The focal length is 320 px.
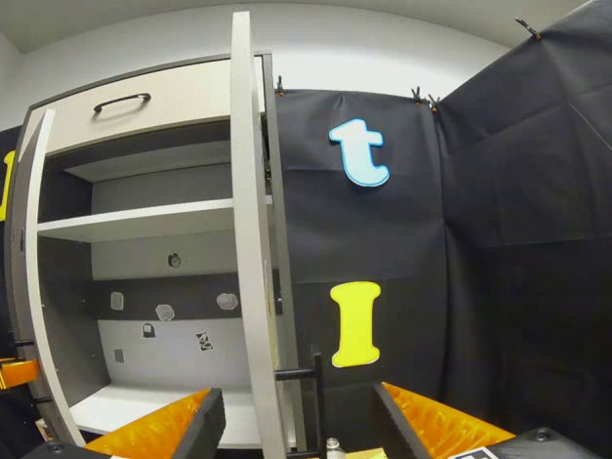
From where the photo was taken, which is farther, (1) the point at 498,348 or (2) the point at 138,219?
(1) the point at 498,348

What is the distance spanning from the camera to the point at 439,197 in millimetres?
1040

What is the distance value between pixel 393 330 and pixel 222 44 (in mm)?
1479

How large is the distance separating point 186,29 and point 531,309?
1.82 m

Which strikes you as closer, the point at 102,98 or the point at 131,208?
the point at 102,98

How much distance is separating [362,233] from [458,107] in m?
0.65

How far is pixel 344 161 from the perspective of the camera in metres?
0.99

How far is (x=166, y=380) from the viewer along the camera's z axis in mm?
683

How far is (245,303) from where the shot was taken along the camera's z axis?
0.20 meters

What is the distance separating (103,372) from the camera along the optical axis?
0.65 metres

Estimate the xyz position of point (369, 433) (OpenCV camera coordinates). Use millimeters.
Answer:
(229, 778, 837)

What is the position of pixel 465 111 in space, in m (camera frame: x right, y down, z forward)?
(0.568, -0.483, 0.941)

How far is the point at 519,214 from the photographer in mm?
725

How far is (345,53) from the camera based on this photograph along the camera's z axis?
1156 millimetres

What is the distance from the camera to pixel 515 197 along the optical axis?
29.08 inches

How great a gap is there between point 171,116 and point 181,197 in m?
0.31

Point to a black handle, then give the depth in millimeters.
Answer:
[122,100], 431 millimeters
